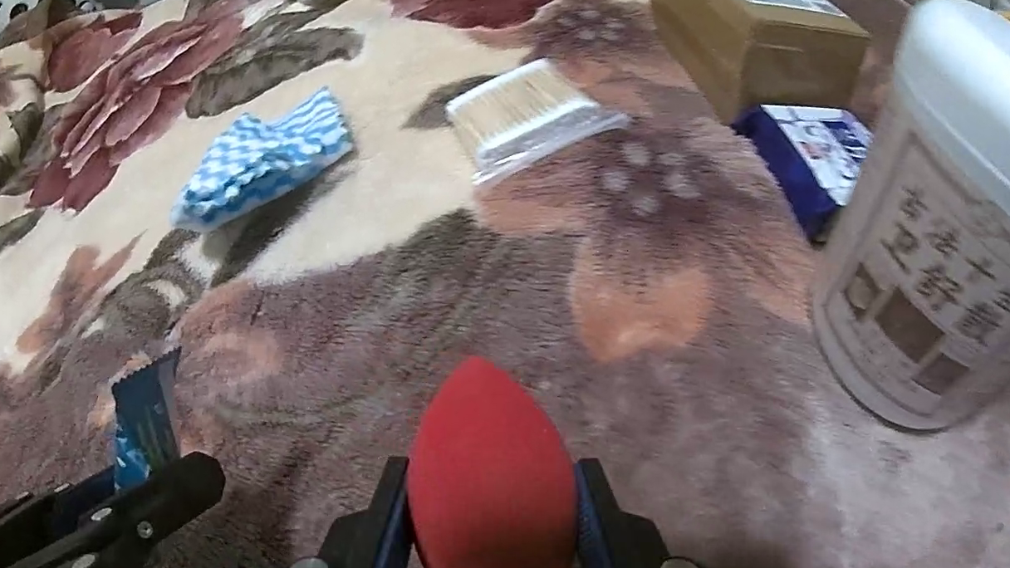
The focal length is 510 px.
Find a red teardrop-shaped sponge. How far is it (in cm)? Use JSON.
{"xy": [492, 486], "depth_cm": 9.8}
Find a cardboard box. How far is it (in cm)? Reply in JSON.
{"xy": [750, 32], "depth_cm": 20.4}
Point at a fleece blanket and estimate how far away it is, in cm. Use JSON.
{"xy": [634, 276], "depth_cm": 21.2}
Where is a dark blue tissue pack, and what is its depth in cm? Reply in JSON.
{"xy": [815, 149], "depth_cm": 21.0}
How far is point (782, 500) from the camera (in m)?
0.148
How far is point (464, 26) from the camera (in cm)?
35.1
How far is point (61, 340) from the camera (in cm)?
29.7
